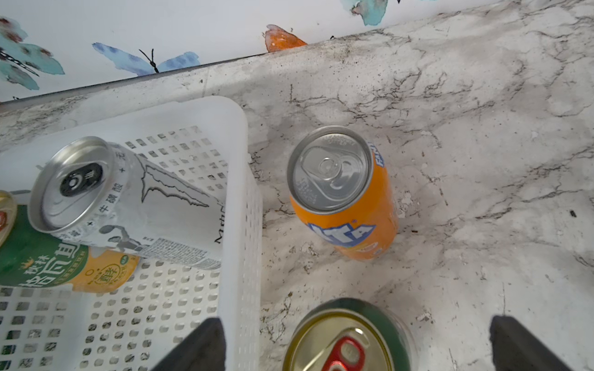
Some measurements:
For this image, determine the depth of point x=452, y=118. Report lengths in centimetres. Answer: 28.2 cm or so.
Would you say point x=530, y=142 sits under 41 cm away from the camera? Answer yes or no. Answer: yes
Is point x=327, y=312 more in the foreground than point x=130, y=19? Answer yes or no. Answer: yes
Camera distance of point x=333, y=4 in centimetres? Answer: 35.4 cm or so.
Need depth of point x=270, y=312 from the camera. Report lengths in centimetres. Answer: Depth: 28.6 cm.
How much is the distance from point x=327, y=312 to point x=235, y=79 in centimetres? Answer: I'd say 33.2 cm.
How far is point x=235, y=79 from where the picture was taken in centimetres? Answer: Roughly 41.4 cm from the viewpoint.
